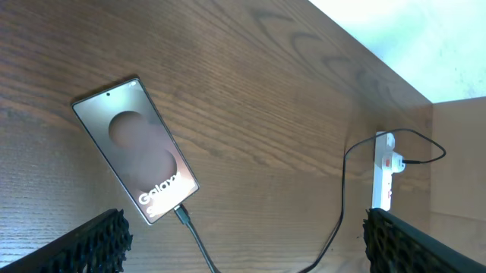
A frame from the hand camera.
A rope from the camera is just long enough to reach the phone. Would it reach the white adapter too?
Answer:
no
To crop this photo so the white adapter stays in but the phone is cut off, which side should I trim from, right or left?
Answer:
left
If the arm reached for the image centre instead of the phone, which way would it need to shift to reach the phone, left or right?
Answer:
left
Turn the image upside down: which of the phone or the white adapter would now appear higher?
Answer:
the white adapter
